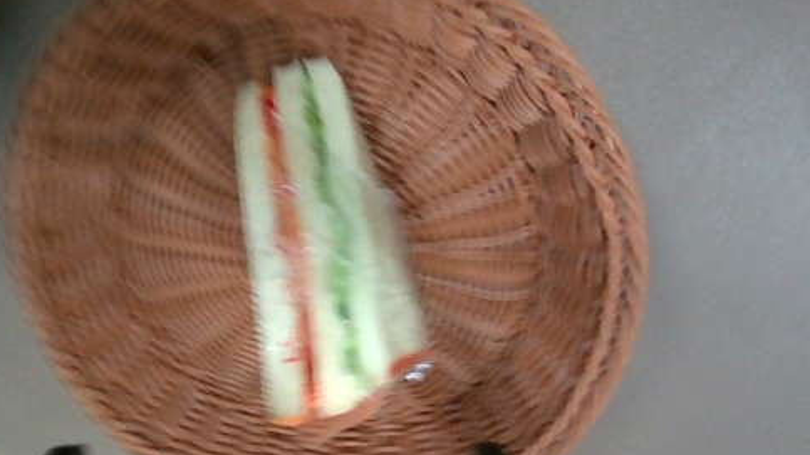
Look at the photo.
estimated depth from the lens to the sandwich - 256 millimetres.
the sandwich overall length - 150 millimetres.
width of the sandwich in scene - 66 millimetres.
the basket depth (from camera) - 295 millimetres.
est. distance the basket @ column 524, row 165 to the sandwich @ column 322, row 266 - 107 millimetres.
